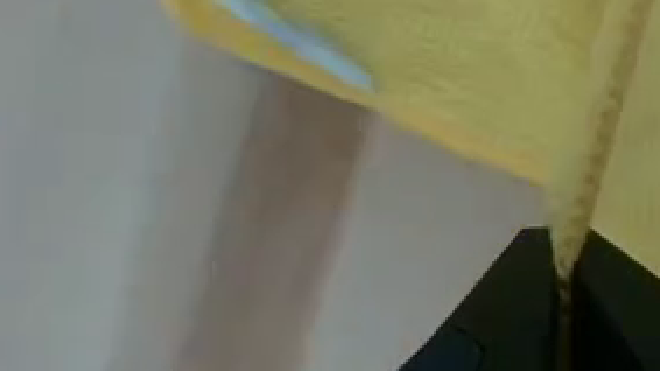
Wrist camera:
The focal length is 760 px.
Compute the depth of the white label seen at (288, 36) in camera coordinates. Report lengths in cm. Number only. 15.3
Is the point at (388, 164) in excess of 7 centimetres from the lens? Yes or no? yes
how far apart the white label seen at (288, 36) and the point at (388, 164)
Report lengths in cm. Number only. 3.4
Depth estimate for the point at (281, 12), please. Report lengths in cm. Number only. 15.3
